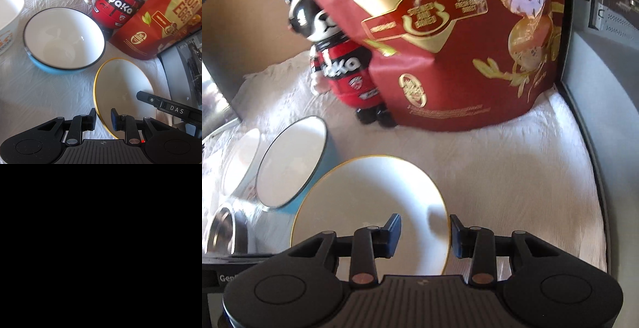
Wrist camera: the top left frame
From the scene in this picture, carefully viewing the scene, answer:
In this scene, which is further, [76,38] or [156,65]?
[156,65]

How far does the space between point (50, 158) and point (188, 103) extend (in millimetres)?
369

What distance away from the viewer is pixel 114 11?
7.58 inches

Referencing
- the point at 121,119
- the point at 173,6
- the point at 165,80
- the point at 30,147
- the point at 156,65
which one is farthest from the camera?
the point at 156,65

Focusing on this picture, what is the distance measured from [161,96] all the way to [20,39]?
0.429m

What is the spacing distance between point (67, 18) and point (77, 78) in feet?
0.410

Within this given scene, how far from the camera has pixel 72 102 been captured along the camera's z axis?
18.7 cm

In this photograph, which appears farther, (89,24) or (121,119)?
(89,24)

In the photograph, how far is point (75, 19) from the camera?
0.181 metres

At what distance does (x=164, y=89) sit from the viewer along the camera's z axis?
1.054 feet

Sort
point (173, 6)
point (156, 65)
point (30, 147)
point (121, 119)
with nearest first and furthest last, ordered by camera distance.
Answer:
point (30, 147), point (121, 119), point (173, 6), point (156, 65)

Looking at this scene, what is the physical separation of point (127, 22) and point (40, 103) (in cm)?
25.4

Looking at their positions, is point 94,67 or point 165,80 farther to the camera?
point 165,80

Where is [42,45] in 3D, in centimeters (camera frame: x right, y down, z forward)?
(-11.9, -7.5, 18.5)

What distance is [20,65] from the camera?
6.11 inches

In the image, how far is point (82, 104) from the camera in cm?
19.6

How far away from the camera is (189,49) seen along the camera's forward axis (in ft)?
1.064

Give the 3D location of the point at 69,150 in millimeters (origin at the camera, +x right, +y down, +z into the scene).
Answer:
(-18, 39, 50)

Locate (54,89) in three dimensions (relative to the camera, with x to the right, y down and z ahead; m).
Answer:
(-0.084, 0.013, 0.178)

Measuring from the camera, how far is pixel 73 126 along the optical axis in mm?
79

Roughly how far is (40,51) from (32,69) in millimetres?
41

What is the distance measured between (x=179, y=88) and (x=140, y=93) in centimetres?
20.5

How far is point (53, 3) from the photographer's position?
20.0 centimetres
